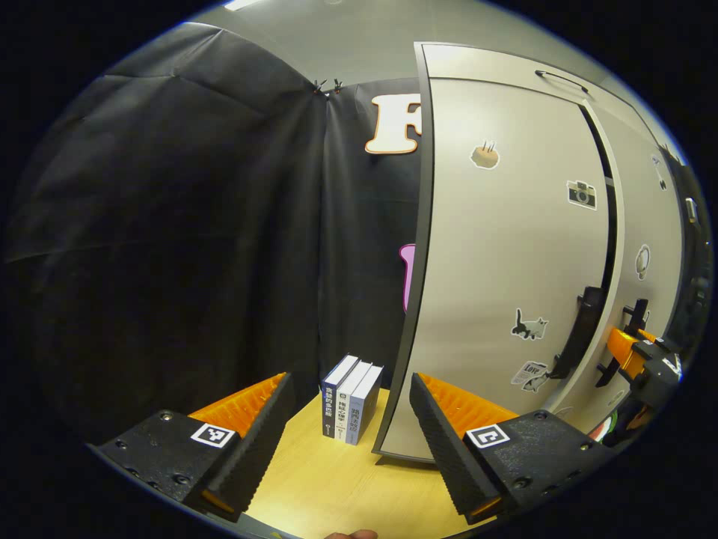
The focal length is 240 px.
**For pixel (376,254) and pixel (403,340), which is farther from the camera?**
Pixel (376,254).

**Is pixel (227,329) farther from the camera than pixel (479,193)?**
Yes.

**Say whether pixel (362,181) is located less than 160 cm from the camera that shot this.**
Yes.

